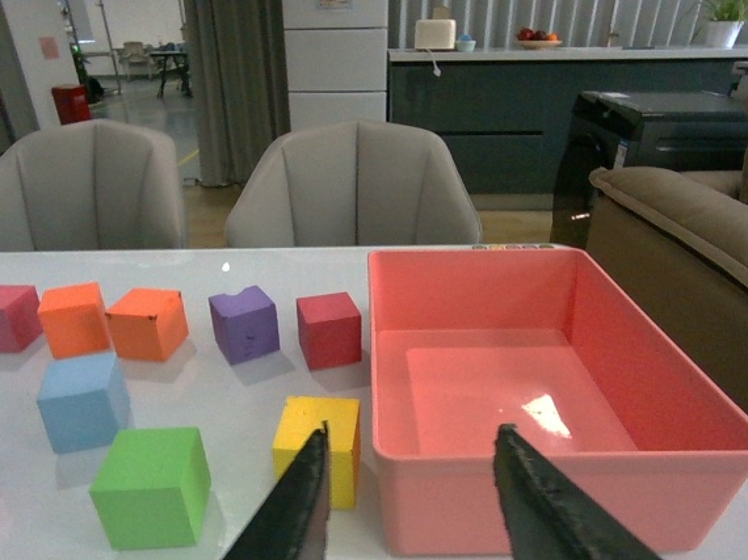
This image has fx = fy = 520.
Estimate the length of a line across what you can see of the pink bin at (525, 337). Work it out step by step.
Real span ≈ 28.8 cm
Edge pixels: (373, 402), (727, 398)
Span in the image = √((727 − 373)² + (402 − 398)²) = 354 px
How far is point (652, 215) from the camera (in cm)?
136.9
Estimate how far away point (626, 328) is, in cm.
48.2
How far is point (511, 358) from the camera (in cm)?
58.0
